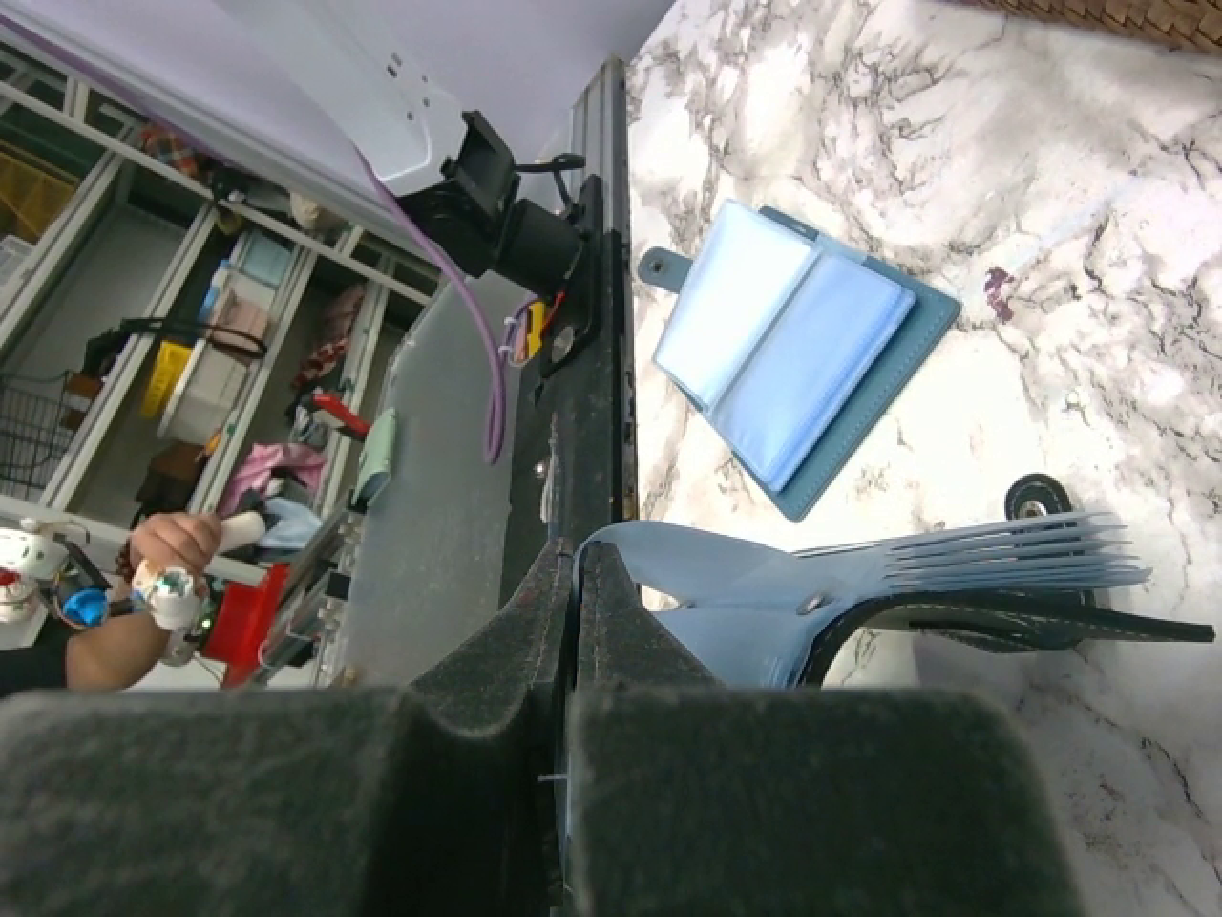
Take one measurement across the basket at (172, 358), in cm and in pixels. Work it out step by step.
Physical size ≈ 22.4 cm
Edges: (153, 415), (177, 345)
Size in pixels = √((177 - 153)² + (415 - 345)²) = 74 px
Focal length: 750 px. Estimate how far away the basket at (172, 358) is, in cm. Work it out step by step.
Distance = focal length × physical size / size in pixels = 750 × 22.4 / 74 = 227.0 cm
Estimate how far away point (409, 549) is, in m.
0.73
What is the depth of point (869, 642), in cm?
25.5
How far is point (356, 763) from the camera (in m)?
0.03
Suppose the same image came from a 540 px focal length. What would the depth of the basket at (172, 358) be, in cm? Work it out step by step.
Distance = focal length × physical size / size in pixels = 540 × 22.4 / 74 = 163.5 cm
